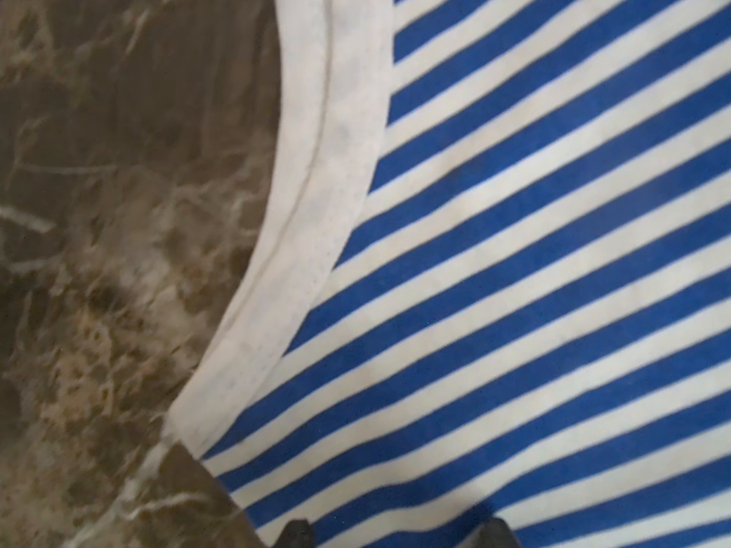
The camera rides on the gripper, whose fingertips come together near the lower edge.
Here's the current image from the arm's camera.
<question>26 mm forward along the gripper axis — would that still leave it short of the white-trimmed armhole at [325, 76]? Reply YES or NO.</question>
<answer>YES.</answer>
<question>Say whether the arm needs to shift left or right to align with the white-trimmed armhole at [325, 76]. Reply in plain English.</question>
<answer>To grasp the white-trimmed armhole at [325, 76], the jaws have to slide left.</answer>
